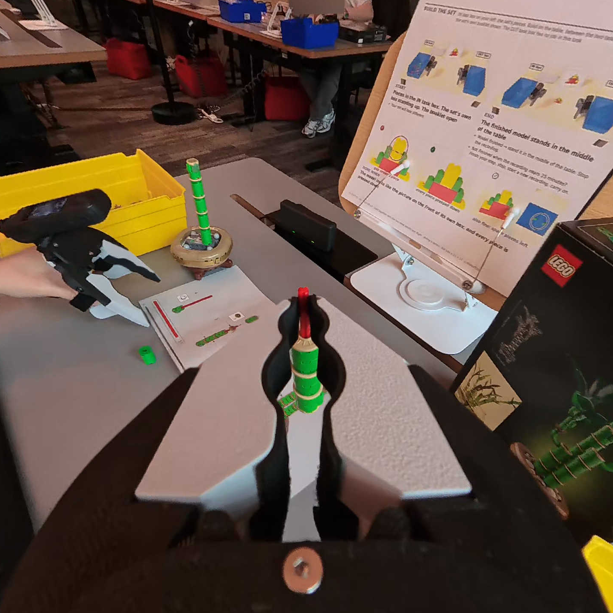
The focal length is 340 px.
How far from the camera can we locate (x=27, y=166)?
176.8cm

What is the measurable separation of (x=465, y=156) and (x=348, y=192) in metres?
0.169

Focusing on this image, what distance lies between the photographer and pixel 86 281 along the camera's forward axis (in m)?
0.443

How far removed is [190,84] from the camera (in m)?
3.575

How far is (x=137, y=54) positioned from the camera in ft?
12.890

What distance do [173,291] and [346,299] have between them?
289mm

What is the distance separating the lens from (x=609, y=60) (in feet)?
1.026

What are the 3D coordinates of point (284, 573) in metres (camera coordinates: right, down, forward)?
(-0.003, 0.039, 0.048)

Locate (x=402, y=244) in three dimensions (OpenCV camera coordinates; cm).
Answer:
(12.6, -8.0, 46.1)

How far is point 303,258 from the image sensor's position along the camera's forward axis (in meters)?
0.659

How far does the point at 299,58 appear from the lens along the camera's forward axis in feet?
7.297

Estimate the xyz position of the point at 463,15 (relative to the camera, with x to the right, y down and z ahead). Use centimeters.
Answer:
(17.0, -31.4, 39.7)

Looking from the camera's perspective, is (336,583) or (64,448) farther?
(64,448)

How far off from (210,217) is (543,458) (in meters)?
0.692

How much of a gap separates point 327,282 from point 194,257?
227 mm

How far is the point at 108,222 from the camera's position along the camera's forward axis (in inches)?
22.36

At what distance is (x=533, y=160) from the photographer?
14.23 inches

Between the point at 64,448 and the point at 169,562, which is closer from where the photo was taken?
the point at 169,562

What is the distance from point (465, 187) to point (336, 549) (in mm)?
442

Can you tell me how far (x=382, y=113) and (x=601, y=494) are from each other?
0.479 meters
